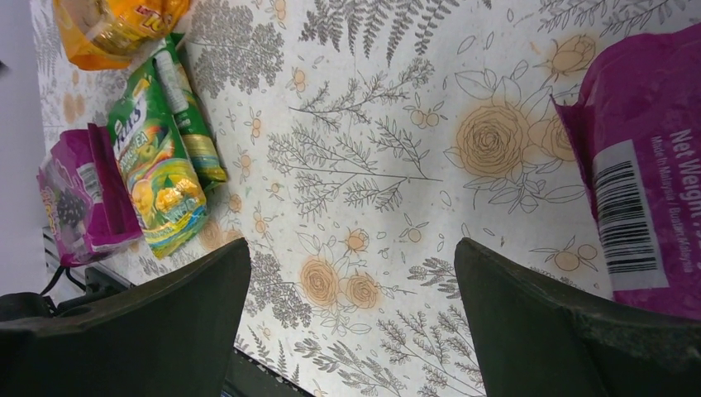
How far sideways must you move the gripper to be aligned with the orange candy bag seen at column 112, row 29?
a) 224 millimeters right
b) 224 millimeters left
b)
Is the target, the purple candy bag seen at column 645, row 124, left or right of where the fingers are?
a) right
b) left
a)
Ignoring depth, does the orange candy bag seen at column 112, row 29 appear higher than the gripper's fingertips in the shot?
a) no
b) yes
b)
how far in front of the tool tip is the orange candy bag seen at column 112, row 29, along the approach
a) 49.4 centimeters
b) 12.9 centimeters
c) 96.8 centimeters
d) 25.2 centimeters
d)
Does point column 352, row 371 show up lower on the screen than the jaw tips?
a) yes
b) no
a)
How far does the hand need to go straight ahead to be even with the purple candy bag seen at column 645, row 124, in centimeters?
1.0 centimeters.
